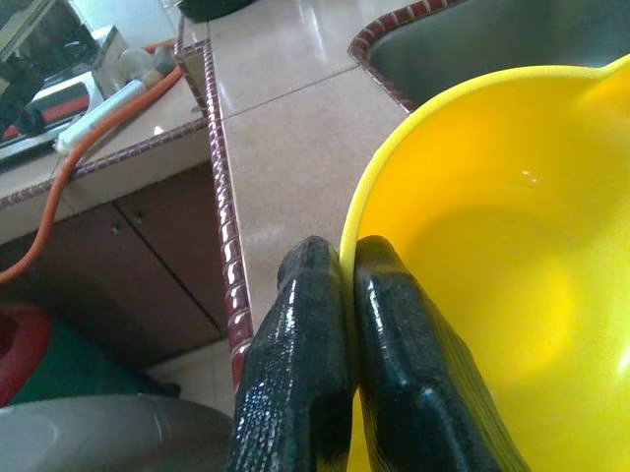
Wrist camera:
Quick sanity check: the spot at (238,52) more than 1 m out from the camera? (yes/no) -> No.
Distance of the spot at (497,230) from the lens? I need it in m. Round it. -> About 0.14 m.
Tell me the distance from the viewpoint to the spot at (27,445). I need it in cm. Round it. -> About 32 cm.
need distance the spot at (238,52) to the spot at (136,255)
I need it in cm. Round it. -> About 53 cm.
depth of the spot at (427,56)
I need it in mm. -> About 462 mm.
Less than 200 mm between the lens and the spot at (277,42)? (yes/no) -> No.
